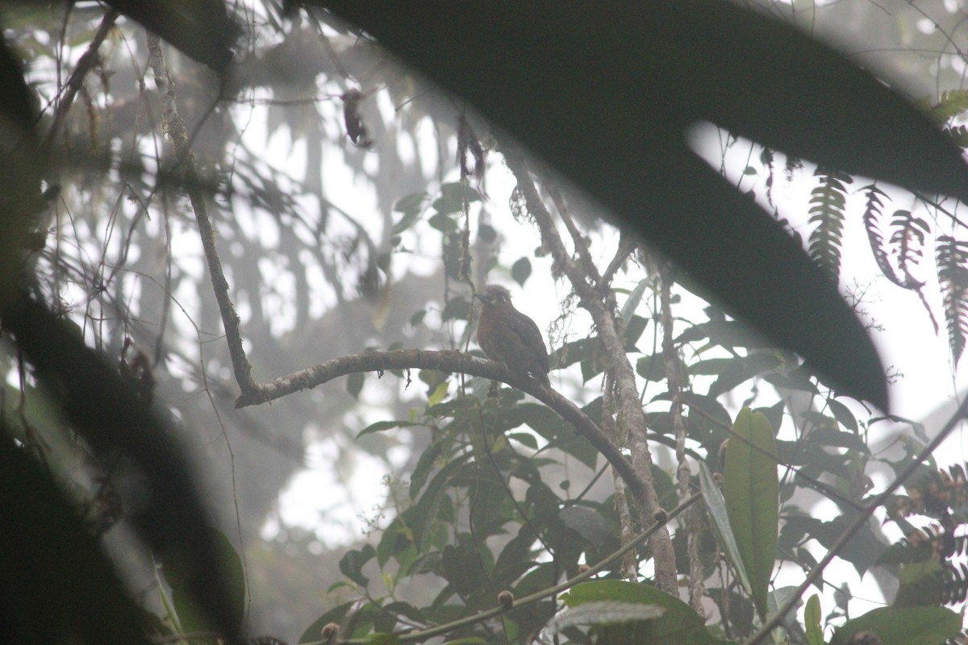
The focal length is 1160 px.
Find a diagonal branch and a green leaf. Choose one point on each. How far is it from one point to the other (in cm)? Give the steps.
Diagonal branch: at (614, 364), depth ≈ 222.2 cm
Green leaf: at (754, 499), depth ≈ 151.5 cm
Gap in the image plane ≈ 18.4 cm
Depth gap = 222.2 - 151.5 = 70.7 cm
Total distance = √(gap in the image plane² + depth gap²) = √(18.4² + 70.7²) = 73.1 cm
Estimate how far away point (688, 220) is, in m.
0.929
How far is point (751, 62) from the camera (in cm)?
93.4
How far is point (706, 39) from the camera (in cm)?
93.1
